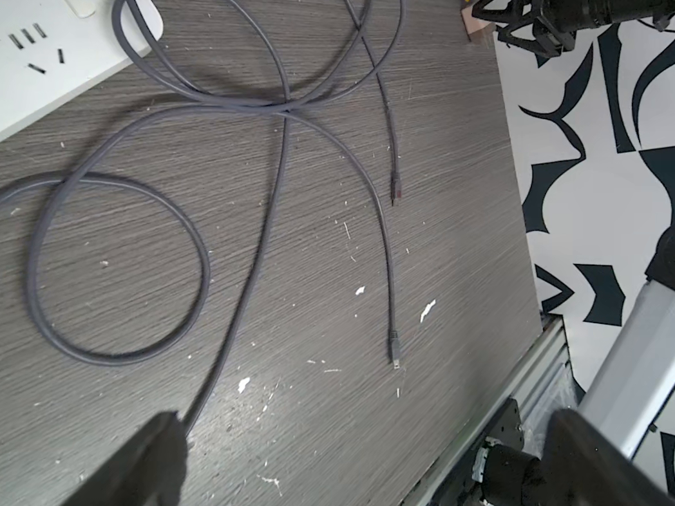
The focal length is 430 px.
Operator: quick q: the surface at [389, 94] under 20 cm from the cam? Answer yes or no.
Robot: No
Operator: Distance of the surface at [429, 187] from the lens? Report lengths in cm.
Robot: 51.4 cm
Operator: How much farther off is the surface at [362, 111] than the surface at [87, 367]? Report lengths in cm.
Robot: 15.9 cm
Operator: depth from camera for the surface at [408, 345]
Report lengths in cm.
Robot: 48.4 cm
